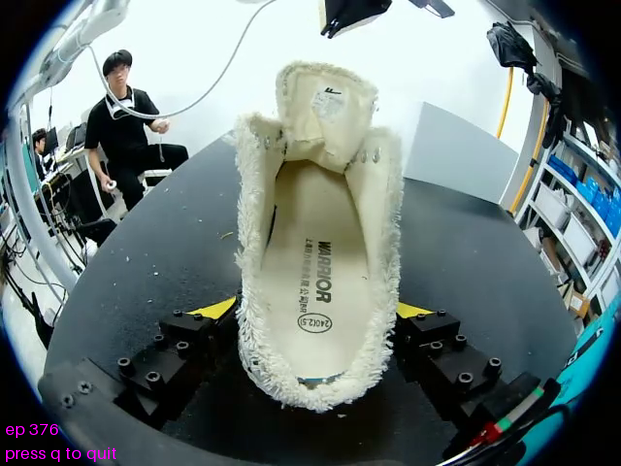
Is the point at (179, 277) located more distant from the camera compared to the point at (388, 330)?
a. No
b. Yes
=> b.
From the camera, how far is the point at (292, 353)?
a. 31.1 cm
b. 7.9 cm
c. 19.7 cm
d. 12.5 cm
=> b.
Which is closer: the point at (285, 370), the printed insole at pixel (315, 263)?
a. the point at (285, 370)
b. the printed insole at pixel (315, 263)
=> a.
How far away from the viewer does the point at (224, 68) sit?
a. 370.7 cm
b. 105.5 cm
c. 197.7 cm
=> b.
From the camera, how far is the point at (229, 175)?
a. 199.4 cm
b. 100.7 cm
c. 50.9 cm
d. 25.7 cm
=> d.
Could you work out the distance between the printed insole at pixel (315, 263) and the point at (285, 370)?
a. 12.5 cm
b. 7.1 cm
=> b.
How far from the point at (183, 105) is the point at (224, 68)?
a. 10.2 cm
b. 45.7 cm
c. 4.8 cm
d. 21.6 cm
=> b.
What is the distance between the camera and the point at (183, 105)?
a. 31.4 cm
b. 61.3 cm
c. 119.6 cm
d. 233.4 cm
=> c.
